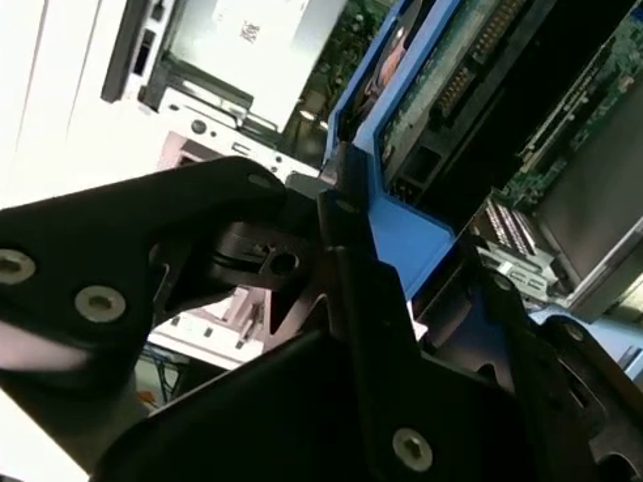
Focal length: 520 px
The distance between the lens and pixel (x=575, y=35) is 4.4 inches.
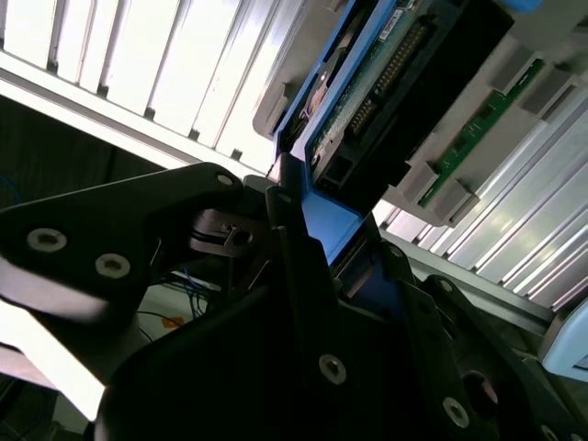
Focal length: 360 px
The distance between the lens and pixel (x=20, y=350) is 2.8 inches.
